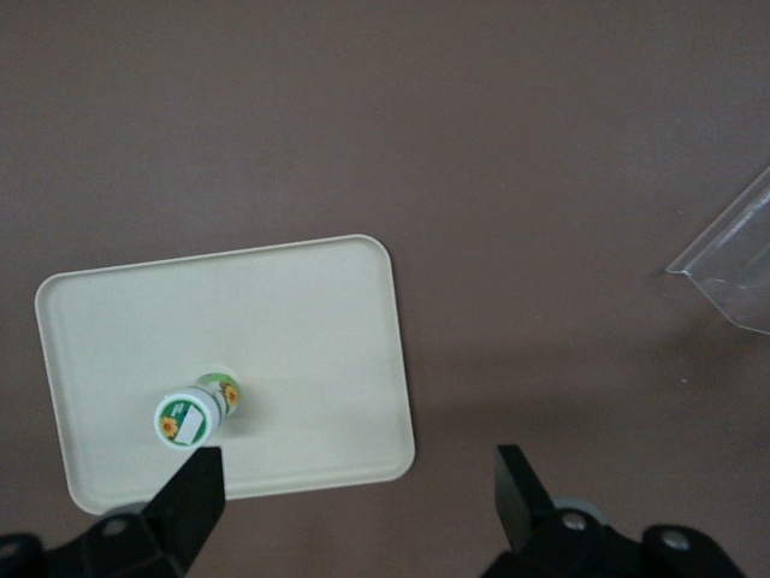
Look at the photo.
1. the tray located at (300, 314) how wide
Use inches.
Around 10.7 inches across.
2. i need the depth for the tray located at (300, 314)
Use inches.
Its depth is about 19.8 inches.
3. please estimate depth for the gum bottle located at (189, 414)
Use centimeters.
It's roughly 40.7 centimeters from the lens.
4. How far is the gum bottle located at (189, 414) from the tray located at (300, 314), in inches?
~5.9 inches
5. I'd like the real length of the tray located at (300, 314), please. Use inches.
Around 15.4 inches, longest side.
